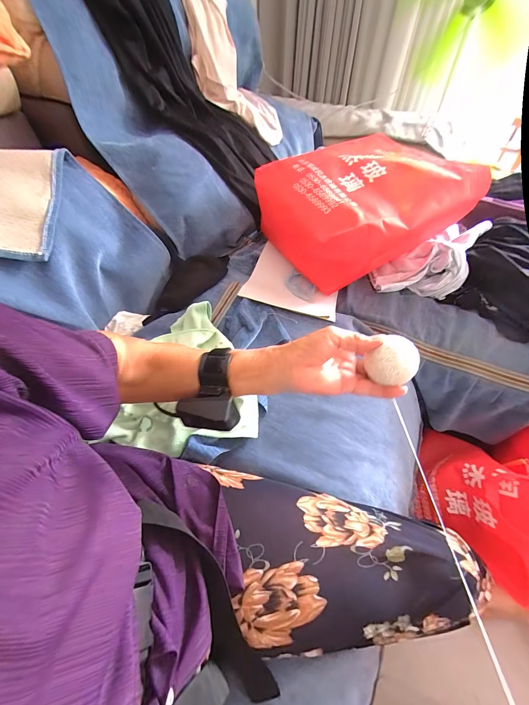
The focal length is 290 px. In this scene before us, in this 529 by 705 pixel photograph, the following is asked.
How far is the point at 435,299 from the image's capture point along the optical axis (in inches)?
24.10

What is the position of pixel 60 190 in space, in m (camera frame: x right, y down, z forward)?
(-0.363, -0.288, 0.516)

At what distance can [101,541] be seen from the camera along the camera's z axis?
0.558 feet

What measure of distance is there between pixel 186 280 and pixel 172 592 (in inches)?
19.78

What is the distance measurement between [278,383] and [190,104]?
2.428ft

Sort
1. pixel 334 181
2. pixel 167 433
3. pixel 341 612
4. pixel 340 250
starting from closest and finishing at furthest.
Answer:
1. pixel 341 612
2. pixel 167 433
3. pixel 340 250
4. pixel 334 181

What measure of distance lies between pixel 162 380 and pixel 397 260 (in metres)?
0.57

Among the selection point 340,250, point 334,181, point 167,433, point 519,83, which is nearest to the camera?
point 167,433

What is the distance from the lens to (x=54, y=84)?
55.9 centimetres

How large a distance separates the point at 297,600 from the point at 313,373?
230mm

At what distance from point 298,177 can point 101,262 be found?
1.381ft

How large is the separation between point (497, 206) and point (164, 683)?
1.06m

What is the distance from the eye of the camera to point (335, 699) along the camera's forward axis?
1.062 ft

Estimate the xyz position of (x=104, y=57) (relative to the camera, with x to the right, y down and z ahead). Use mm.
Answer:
(-317, -584, 573)

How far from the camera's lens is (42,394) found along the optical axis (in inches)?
7.66

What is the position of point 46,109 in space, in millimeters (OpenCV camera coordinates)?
(-442, -492, 587)

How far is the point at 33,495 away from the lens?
160 millimetres

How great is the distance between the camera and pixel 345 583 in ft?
1.00

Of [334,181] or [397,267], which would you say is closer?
[334,181]

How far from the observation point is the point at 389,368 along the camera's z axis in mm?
306

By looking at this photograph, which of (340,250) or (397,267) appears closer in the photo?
(340,250)

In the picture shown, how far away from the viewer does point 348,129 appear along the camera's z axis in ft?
3.50

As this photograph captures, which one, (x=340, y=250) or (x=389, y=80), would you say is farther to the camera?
(x=389, y=80)
